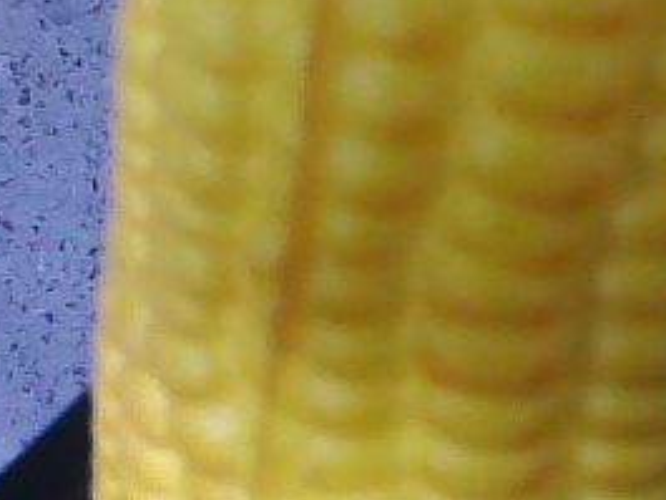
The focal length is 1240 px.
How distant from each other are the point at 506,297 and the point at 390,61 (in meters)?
0.015

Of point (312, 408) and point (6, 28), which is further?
point (6, 28)

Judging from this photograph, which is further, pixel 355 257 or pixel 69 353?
pixel 69 353

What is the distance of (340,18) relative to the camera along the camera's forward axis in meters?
0.065

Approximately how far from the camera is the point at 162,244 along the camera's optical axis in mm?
76

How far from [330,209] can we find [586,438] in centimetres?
2.1

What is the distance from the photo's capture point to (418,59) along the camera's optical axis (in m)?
0.065

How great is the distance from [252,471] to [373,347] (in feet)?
0.040

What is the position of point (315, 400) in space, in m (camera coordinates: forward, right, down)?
(0.075, -0.001, 0.009)

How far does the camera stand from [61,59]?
249mm

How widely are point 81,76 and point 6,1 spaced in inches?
0.89

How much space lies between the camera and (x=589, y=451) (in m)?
0.076

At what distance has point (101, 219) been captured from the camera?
24.1 cm

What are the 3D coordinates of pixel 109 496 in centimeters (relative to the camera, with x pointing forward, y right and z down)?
(8.9, -1.5, 1.7)

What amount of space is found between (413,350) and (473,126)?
0.014m

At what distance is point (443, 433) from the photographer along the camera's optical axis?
7.5 cm

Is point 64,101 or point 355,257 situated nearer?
point 355,257

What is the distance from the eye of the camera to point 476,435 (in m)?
0.075

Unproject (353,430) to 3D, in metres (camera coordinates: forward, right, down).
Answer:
(0.076, 0.001, 0.011)

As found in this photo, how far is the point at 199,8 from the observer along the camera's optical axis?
0.068m

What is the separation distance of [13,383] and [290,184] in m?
0.182
